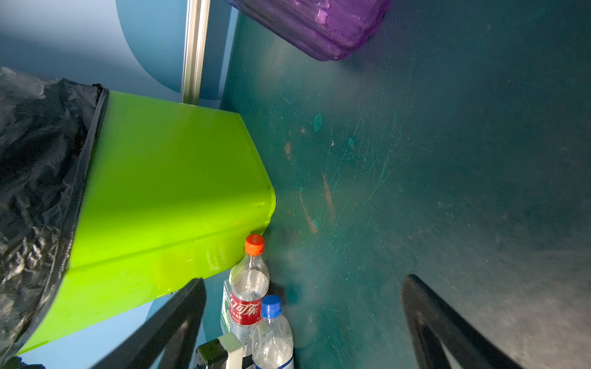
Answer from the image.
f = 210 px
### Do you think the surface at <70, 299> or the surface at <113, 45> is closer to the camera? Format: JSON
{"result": "surface at <70, 299>"}

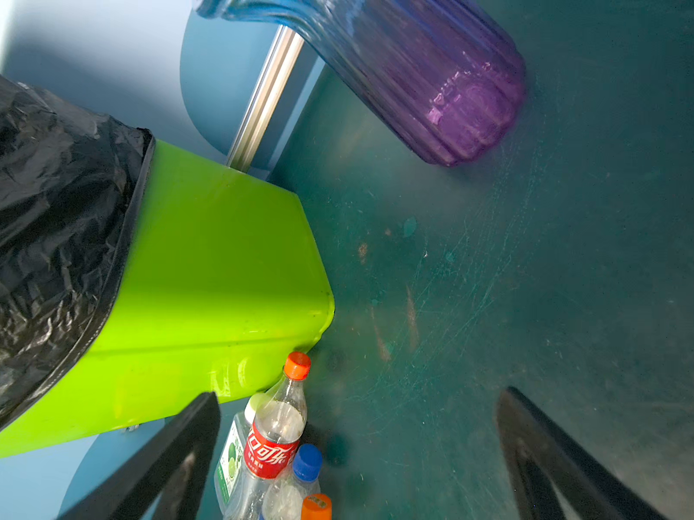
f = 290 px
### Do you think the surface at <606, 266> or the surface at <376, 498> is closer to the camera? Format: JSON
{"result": "surface at <606, 266>"}

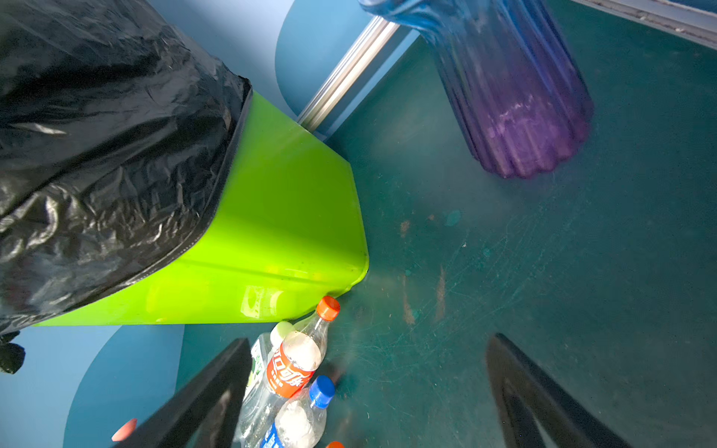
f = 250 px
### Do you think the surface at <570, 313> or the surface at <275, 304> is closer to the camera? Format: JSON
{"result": "surface at <570, 313>"}

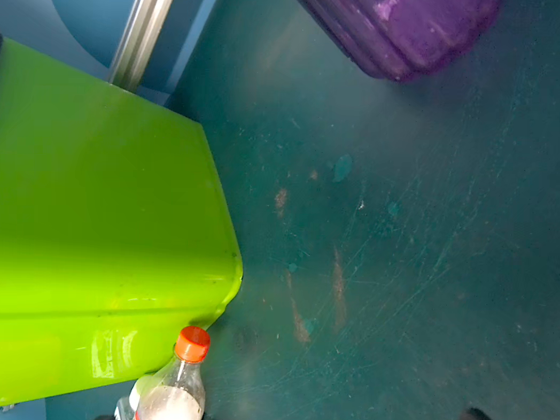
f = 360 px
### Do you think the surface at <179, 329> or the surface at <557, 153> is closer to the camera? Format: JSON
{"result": "surface at <557, 153>"}

